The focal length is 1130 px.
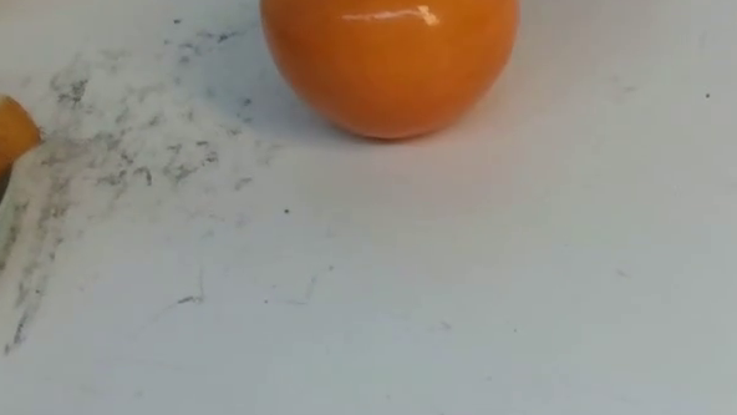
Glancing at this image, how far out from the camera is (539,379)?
0.939 ft

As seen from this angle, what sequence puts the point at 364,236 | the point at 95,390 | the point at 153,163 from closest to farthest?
1. the point at 95,390
2. the point at 364,236
3. the point at 153,163

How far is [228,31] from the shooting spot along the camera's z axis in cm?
44.7

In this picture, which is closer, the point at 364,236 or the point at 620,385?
the point at 620,385

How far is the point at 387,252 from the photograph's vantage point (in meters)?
0.335

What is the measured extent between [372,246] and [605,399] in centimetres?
9.1

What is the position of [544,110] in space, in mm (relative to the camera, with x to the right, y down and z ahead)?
(59, -33, 381)

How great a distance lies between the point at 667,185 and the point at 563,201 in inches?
1.30

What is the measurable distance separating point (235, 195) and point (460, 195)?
0.071 meters

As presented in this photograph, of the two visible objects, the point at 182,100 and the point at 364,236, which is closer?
the point at 364,236

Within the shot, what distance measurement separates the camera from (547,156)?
0.360 meters

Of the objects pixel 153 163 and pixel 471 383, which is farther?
pixel 153 163

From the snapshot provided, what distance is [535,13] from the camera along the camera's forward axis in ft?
1.414

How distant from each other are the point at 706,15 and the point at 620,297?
0.509 ft

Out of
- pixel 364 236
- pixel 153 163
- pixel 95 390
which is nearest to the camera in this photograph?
pixel 95 390

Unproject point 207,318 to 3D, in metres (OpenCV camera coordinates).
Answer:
(-0.044, 0.031, 0.323)

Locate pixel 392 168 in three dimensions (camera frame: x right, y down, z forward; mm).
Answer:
(8, -12, 367)

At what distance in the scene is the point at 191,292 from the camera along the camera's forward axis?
0.333 metres

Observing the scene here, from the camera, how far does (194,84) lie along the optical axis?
0.420 metres

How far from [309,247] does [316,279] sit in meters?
0.015

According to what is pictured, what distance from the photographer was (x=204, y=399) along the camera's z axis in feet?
0.983

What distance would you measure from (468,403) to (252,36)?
207 mm

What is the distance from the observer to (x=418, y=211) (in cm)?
34.7
